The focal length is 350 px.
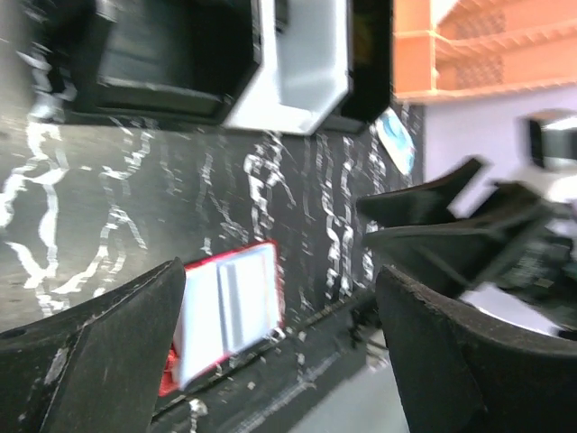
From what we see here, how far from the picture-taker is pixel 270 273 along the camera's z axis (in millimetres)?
384

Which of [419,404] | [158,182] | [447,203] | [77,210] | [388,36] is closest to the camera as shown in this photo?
[419,404]

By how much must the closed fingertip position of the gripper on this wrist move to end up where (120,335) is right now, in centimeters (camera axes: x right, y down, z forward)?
(-3.9, 1.0, -6.1)

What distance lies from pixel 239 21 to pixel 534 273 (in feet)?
0.98

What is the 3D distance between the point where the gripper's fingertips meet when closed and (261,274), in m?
0.23

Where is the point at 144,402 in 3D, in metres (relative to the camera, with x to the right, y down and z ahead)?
(-0.041, 0.054, 0.103)

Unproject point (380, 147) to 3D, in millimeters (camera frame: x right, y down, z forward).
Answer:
(166, -120, 594)

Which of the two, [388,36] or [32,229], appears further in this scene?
[388,36]

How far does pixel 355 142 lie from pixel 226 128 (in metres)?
0.25

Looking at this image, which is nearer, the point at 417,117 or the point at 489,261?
the point at 489,261

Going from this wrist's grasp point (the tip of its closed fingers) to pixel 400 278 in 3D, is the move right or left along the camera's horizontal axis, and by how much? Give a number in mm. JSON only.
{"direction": "right", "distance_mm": 41}

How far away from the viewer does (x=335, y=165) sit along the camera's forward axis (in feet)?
1.61

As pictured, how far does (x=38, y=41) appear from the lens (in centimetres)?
21.9

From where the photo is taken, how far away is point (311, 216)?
45.5cm

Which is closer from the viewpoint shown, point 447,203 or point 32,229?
point 32,229

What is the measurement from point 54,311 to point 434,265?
26.8cm

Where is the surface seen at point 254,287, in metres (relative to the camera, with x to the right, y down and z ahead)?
(-0.028, 0.070, 0.365)

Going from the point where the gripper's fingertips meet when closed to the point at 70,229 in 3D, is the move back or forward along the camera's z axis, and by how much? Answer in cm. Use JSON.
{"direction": "forward", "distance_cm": 9.1}

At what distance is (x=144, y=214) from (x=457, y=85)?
0.66 metres

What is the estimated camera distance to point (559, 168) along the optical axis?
0.26m

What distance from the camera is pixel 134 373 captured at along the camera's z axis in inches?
3.80

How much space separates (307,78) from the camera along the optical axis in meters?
0.37

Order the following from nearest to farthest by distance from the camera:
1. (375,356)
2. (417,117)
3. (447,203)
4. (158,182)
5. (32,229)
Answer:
1. (32,229)
2. (158,182)
3. (447,203)
4. (375,356)
5. (417,117)

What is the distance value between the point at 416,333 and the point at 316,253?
0.37 m

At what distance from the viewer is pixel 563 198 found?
0.816 ft

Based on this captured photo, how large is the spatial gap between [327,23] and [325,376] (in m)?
0.45

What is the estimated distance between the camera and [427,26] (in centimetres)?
49.8
